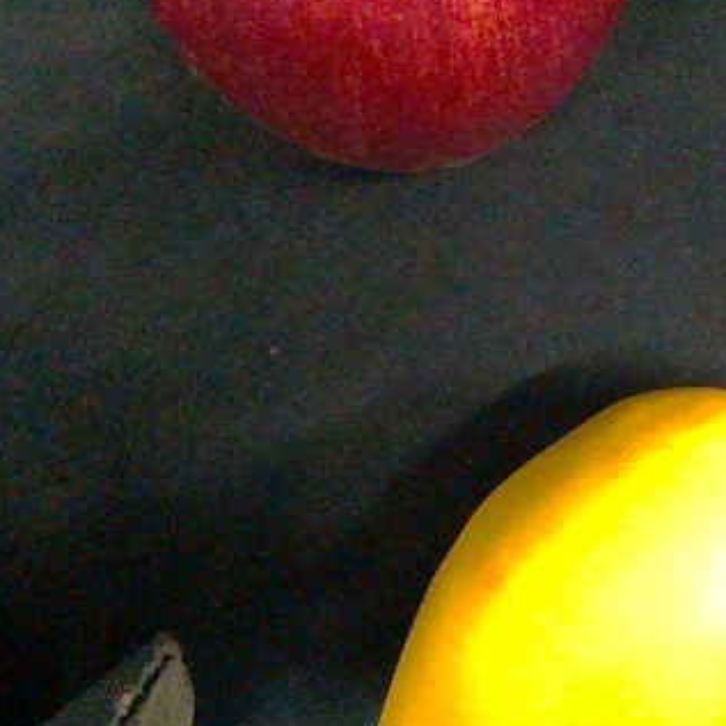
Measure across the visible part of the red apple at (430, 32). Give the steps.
Real span ~ 7.0 cm
Endpoints: (166, 32), (610, 32)
Span in pixels = 610 - 166 = 444 px
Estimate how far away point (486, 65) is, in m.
0.133
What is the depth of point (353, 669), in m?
0.157
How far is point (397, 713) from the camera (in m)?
0.122
